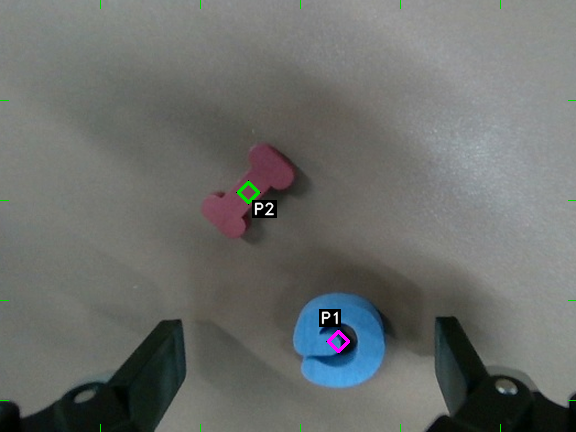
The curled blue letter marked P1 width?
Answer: 31 mm
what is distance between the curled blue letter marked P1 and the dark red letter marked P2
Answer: 60 mm
